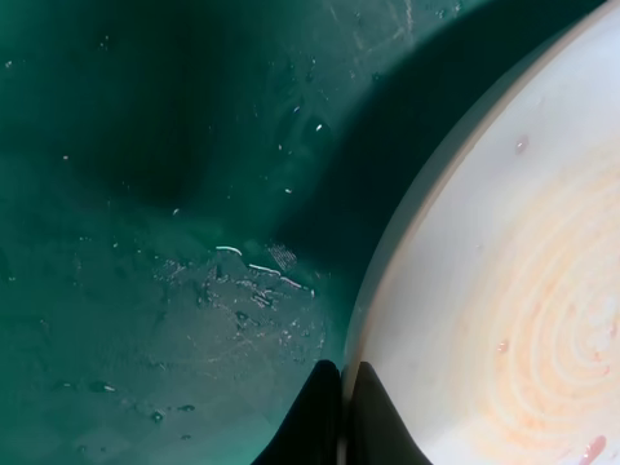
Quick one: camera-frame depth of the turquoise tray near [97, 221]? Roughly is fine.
4 inches

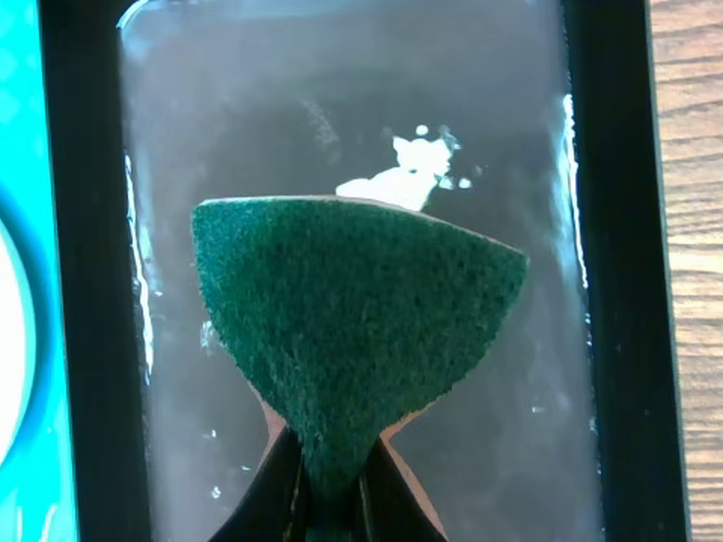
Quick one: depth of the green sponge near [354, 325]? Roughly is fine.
3 inches

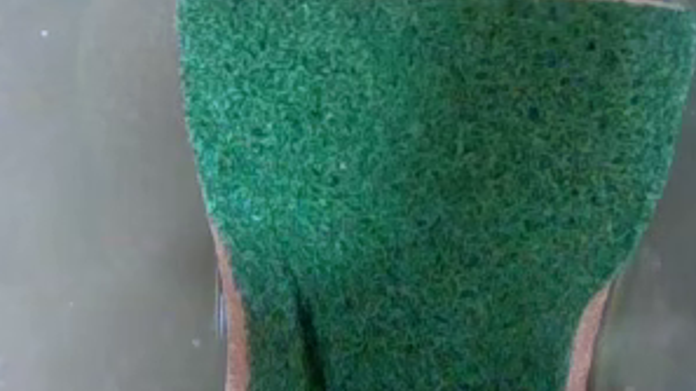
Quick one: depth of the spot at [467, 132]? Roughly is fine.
3 inches

